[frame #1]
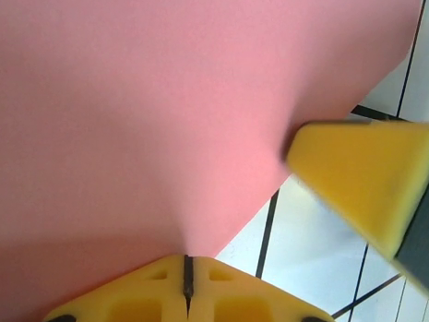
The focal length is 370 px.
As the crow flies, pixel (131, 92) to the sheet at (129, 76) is 0.3 cm.
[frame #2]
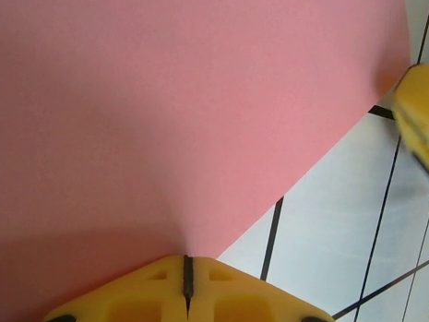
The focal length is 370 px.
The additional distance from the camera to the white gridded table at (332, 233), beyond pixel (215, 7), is 7.7 cm.
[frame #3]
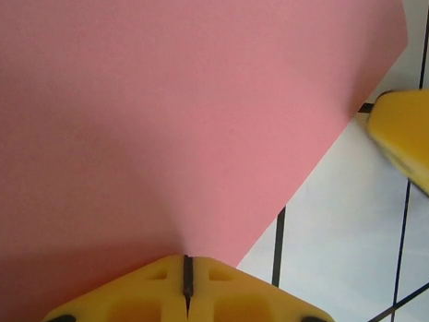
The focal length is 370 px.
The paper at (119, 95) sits 7.8 cm from the camera.
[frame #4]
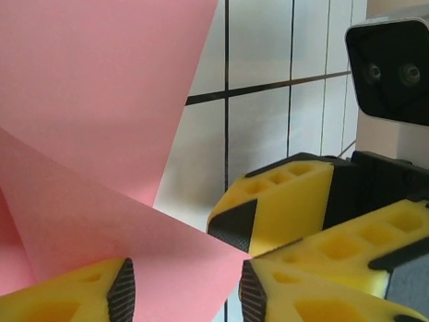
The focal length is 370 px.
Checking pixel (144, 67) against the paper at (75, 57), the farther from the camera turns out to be pixel (144, 67).
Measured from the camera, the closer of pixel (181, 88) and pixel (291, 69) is pixel (181, 88).
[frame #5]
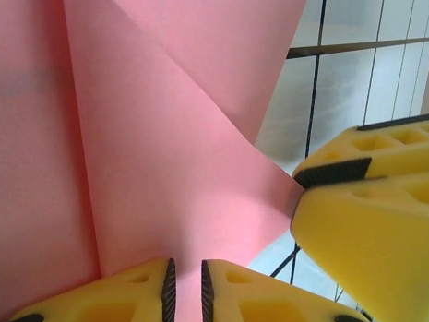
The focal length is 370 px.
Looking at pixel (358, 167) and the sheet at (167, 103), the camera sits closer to the sheet at (167, 103).
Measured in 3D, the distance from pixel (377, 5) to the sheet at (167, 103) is 19.0 cm.
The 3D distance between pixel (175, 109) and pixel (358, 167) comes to 5.8 cm.
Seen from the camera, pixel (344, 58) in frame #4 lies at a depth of 42.3 cm.
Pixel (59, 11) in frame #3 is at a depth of 6.6 cm.
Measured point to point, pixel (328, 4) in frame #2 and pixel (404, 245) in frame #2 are 18.3 cm apart.
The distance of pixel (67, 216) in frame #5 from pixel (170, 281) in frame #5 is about 2.7 cm.
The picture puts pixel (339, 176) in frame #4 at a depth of 16.7 cm.
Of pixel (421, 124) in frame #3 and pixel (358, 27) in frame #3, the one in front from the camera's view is pixel (421, 124) in frame #3.
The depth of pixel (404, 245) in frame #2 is 24.5 cm.
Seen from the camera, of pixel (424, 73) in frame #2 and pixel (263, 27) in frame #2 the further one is pixel (424, 73) in frame #2.
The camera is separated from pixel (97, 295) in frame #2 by 7.1 cm.
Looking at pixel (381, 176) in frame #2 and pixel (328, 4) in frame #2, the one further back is pixel (381, 176) in frame #2.
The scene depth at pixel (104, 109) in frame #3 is 7.6 cm.
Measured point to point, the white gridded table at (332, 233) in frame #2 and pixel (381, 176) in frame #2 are 4.7 cm apart.
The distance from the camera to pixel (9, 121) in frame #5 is 5.7 cm.
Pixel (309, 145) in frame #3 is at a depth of 12.7 cm.
